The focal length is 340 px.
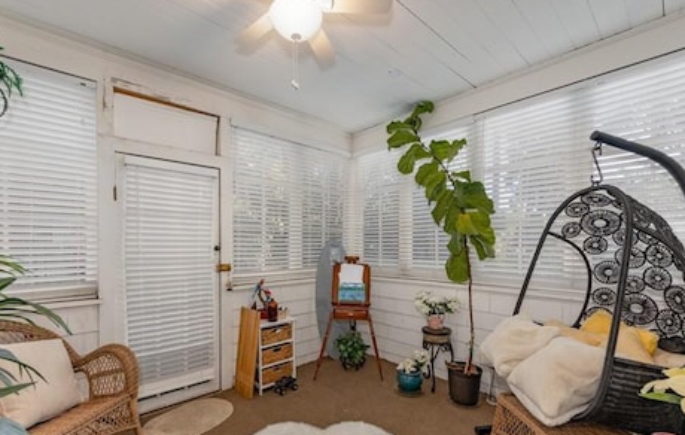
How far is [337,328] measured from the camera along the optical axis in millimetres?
3705

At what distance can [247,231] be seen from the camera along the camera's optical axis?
3.23 metres

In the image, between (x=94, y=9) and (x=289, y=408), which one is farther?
(x=289, y=408)

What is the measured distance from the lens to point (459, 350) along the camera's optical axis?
3041 mm

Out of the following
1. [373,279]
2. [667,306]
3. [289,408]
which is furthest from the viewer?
[373,279]

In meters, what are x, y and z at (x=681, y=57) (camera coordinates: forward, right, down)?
(2.24, 2.00, -0.93)

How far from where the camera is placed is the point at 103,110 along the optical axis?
2.46 metres

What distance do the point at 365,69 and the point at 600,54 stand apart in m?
1.59

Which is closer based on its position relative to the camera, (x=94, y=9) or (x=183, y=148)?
(x=94, y=9)

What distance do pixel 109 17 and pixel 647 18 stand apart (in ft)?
10.6

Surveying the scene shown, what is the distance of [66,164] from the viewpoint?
7.54ft

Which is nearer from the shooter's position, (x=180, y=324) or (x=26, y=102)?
(x=26, y=102)

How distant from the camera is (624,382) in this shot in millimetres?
1521

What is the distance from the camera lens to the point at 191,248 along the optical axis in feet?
9.28

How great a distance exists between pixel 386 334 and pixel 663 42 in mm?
3061

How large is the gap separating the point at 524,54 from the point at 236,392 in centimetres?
348

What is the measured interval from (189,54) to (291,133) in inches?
47.8

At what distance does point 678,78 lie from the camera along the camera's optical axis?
88.6 inches

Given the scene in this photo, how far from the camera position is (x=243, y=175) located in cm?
323

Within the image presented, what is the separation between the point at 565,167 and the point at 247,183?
2.60m

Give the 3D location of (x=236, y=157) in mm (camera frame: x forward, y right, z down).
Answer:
(3189, -991, -535)

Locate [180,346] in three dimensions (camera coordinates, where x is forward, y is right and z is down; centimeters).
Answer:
(268, -133, 106)

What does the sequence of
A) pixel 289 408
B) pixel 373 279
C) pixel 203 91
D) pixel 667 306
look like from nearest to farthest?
1. pixel 667 306
2. pixel 289 408
3. pixel 203 91
4. pixel 373 279
